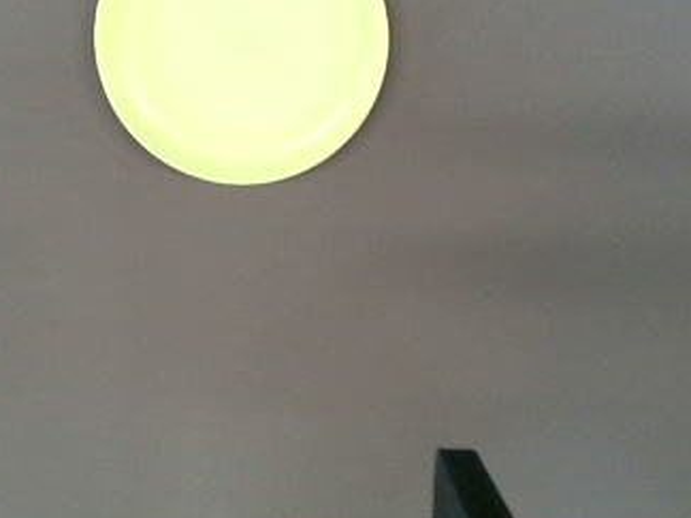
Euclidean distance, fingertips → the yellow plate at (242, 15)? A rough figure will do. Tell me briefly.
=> The distance from the fingertips to the yellow plate at (242, 15) is 16 inches.
